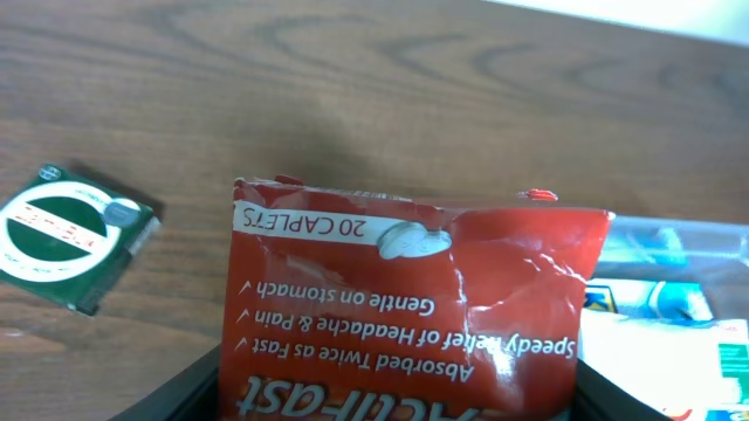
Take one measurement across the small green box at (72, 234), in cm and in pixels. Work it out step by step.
Actual size ~ 6.3 cm
Endpoints: (44, 297), (95, 184)
Size in the image = sqrt((95 - 44)**2 + (297 - 184)**2) = 124 px
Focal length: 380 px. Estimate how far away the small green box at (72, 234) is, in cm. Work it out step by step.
Distance from the camera = focal length * actual size / size in the image = 380 * 6.3 / 124 = 19.3 cm
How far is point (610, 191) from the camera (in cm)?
34.1
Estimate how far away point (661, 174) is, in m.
0.366
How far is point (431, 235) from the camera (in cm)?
6.4
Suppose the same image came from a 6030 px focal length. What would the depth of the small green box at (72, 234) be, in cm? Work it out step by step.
Distance from the camera = focal length * actual size / size in the image = 6030 * 6.3 / 124 = 306.4 cm
